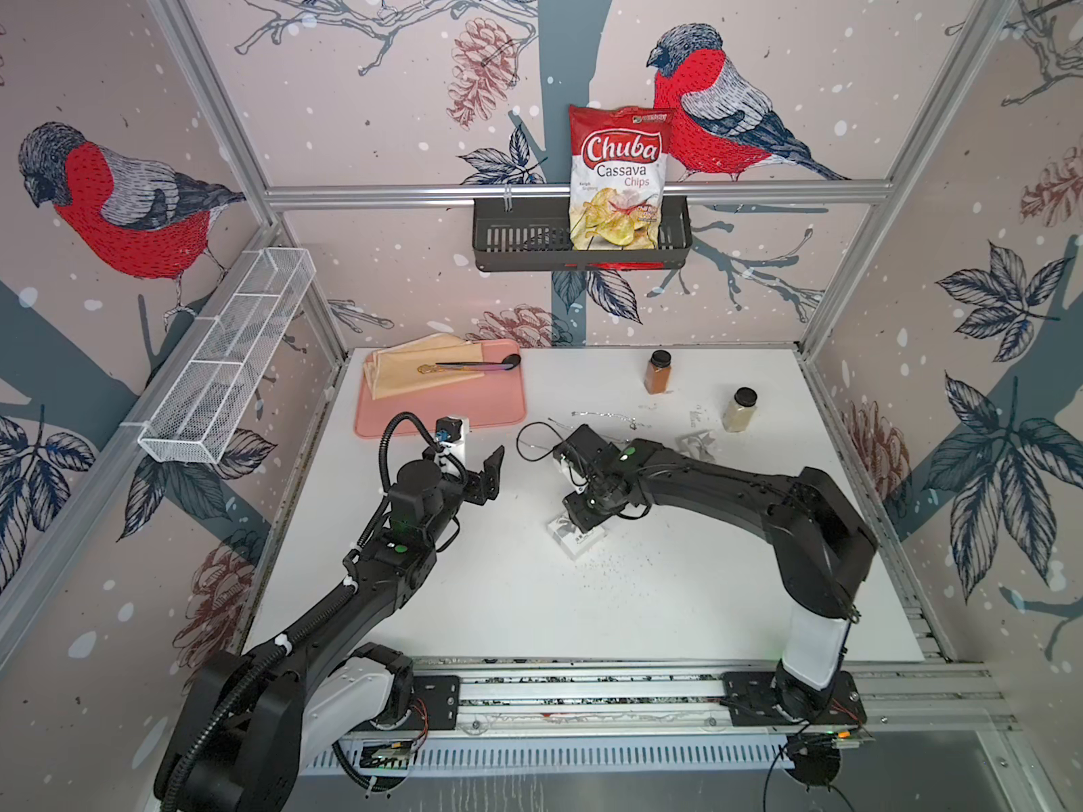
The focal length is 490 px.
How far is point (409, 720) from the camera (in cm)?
72.5
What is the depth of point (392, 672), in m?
0.640
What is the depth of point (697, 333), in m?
1.254
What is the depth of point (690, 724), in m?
0.736
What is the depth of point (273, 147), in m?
0.893
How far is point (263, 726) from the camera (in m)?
0.406
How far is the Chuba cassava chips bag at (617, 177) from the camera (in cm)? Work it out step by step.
Endpoints: (570, 177), (664, 177)
True span ≈ 16.4 cm
Span in the image = 664 - 570 = 94 px
Distance = focal length × true span / span in the image = 490 × 16.4 / 94 = 85.5 cm
